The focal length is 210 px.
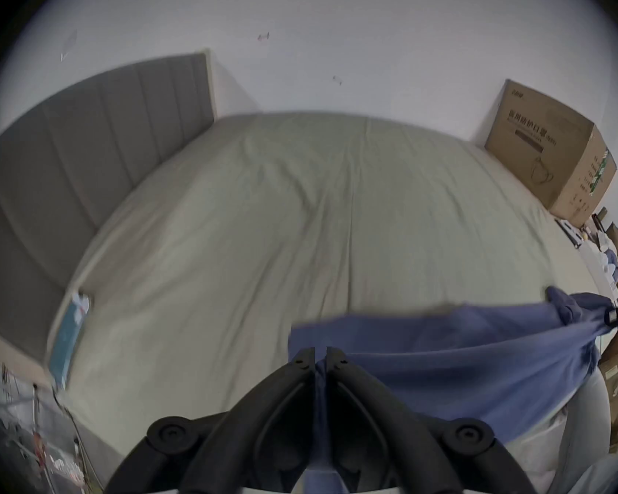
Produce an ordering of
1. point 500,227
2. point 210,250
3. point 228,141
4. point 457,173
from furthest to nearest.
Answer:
point 228,141, point 457,173, point 500,227, point 210,250

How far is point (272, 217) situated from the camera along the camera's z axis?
1.069ft

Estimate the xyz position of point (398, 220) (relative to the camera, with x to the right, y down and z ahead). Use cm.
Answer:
(14.9, -4.6, 33.1)

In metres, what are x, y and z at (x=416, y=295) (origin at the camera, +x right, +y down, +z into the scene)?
(0.134, 0.060, 0.236)

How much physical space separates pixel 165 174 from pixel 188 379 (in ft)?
1.682

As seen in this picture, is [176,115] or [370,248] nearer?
[370,248]

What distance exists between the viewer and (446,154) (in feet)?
1.972

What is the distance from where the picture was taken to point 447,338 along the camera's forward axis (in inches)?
7.03

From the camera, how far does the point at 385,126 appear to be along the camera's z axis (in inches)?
29.34

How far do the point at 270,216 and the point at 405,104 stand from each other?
3.176ft

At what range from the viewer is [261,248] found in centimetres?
28.2

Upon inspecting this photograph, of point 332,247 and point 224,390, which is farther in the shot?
point 332,247

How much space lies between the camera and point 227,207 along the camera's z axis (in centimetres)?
34.6

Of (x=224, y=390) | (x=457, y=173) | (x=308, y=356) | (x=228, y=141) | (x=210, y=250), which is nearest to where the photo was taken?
(x=308, y=356)

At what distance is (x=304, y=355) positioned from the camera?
9.2cm

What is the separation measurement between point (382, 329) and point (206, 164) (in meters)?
0.526

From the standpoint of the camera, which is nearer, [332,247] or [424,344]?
[424,344]

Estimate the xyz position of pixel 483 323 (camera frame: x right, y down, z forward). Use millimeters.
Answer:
(212, 91, 185)

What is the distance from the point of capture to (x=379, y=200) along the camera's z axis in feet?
1.205

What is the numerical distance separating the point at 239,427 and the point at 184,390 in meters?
0.179

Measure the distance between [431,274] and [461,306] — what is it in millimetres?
61

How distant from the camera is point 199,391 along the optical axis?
0.511 ft

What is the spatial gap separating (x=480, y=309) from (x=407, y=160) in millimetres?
447
